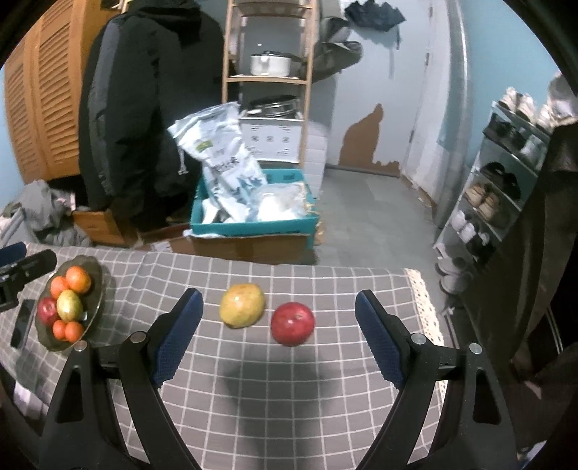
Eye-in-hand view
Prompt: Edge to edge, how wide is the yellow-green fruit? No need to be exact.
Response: 75 mm

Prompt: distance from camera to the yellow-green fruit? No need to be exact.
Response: 324 mm

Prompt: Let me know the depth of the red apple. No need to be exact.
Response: 310 mm

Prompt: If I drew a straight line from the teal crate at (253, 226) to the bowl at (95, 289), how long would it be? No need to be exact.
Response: 432 mm

